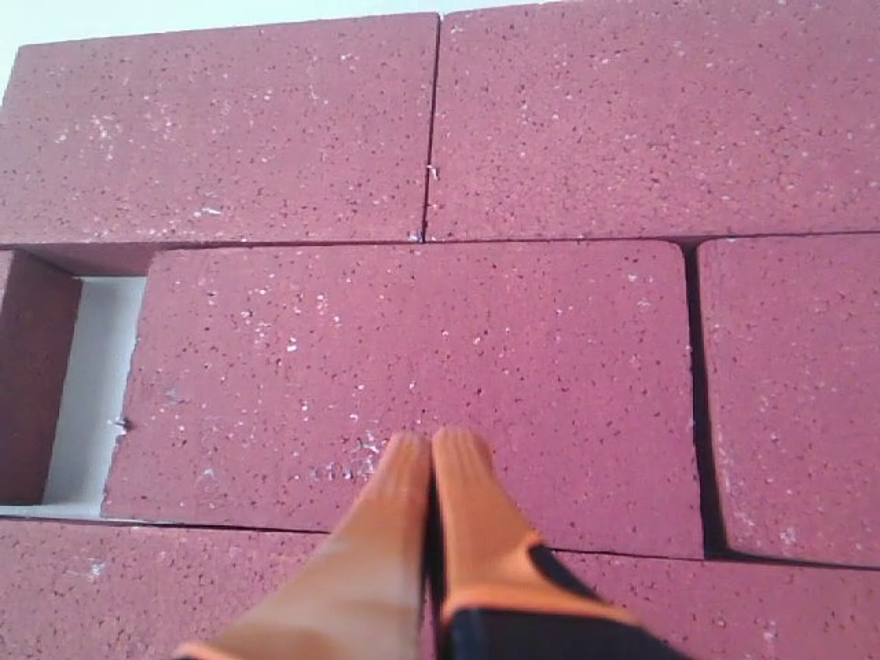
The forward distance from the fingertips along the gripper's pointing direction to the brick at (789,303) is 133 mm.
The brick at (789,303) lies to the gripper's right.
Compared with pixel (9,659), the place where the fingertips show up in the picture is higher.
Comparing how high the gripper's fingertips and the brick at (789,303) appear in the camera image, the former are lower.
